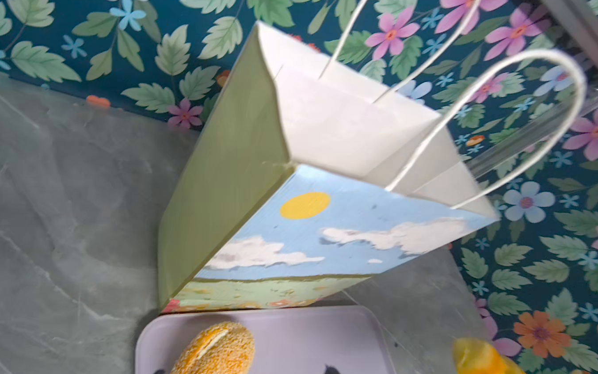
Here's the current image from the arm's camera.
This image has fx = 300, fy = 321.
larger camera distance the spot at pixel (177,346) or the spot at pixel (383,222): the spot at pixel (177,346)
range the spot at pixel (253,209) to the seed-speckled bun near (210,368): 7 inches
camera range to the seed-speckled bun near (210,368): 10 inches
